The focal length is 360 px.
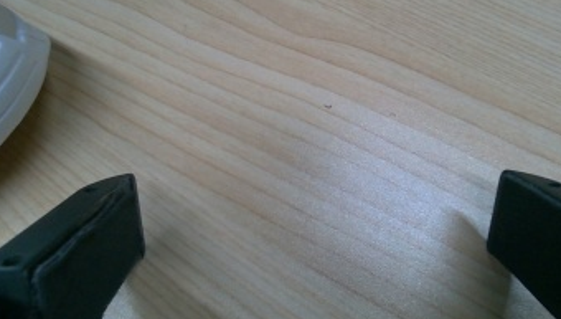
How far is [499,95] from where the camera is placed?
0.387 feet

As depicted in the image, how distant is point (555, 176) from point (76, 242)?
125mm

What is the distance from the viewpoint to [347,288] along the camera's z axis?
0.09 metres

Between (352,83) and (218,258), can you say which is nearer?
(218,258)

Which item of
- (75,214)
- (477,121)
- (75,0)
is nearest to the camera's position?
(75,214)

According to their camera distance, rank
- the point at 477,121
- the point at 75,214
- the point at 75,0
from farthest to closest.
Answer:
the point at 75,0
the point at 477,121
the point at 75,214

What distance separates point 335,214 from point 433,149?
0.123 feet

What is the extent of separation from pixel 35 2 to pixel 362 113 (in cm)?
13.2

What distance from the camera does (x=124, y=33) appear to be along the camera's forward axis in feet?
0.43

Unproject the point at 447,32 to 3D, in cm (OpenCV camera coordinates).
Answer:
(6.1, -4.7, 13.0)

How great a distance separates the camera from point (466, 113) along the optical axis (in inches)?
4.53

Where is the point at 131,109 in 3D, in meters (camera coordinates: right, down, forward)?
(-0.048, -0.016, 0.116)

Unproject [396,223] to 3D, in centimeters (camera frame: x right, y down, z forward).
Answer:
(3.2, 1.8, 9.9)

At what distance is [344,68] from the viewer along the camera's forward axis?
0.404 ft

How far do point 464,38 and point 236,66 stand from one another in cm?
8.3

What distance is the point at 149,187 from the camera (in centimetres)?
10.5

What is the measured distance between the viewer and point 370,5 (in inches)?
5.36

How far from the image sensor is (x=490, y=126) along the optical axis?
0.11 metres

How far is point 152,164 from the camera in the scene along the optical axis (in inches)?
4.25

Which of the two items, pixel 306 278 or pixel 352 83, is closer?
pixel 306 278

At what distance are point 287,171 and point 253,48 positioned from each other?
0.05 metres

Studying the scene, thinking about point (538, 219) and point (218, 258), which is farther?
point (218, 258)

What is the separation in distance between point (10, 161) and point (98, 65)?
41mm
